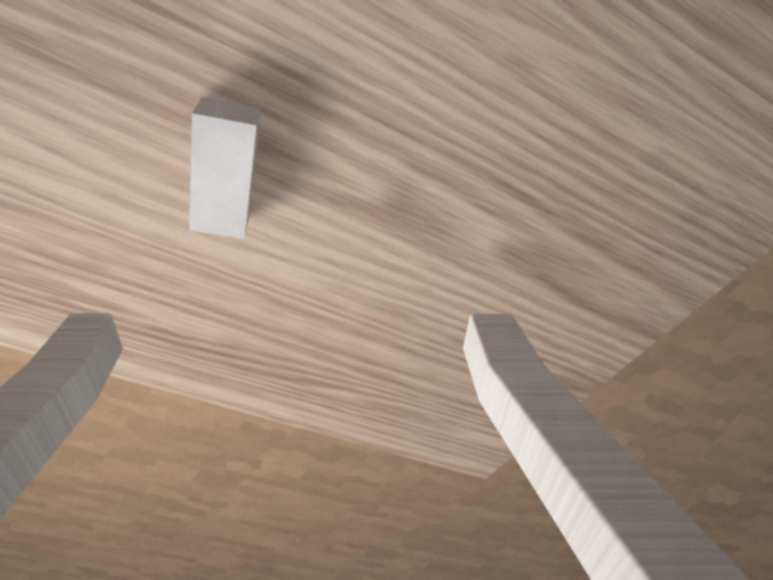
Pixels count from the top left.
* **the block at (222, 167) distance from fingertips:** 21 cm
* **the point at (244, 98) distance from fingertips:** 24 cm
